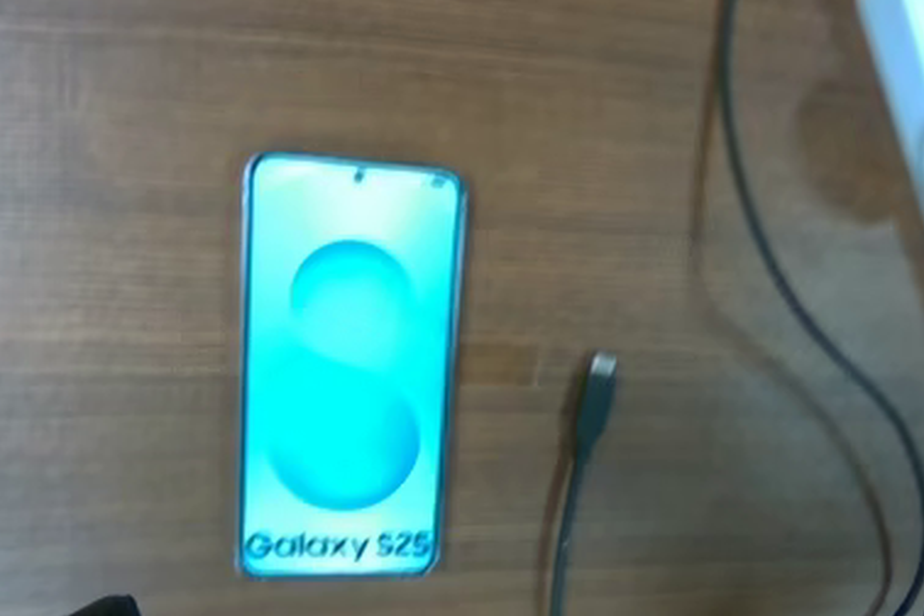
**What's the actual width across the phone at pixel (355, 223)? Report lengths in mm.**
71 mm

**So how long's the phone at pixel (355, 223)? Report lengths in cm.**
14.5 cm

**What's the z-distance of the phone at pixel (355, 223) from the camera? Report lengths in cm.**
26.3 cm

